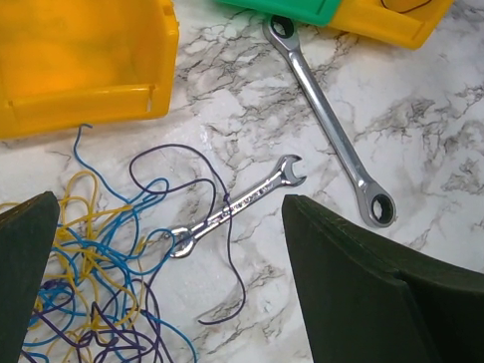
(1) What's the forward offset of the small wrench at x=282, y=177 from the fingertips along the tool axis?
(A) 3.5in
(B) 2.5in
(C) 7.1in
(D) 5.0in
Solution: D
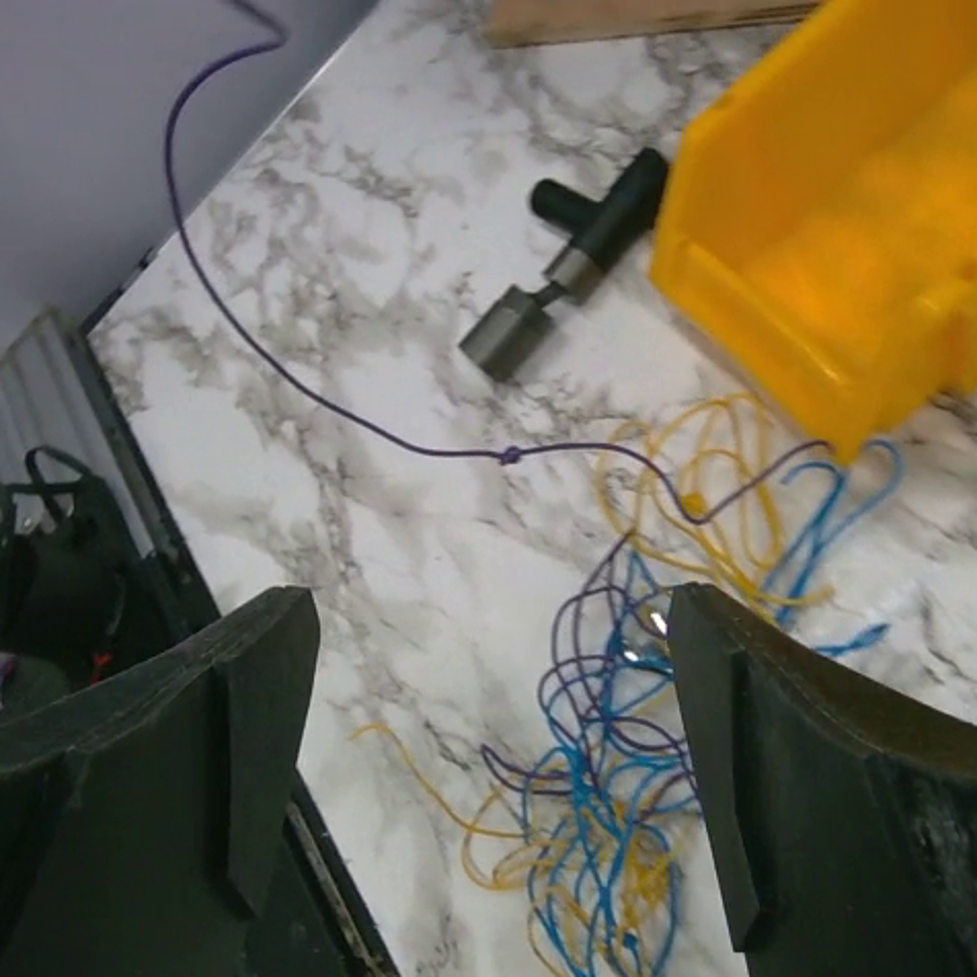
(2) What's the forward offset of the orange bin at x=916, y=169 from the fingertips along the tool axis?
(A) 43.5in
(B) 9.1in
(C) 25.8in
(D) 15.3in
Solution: B
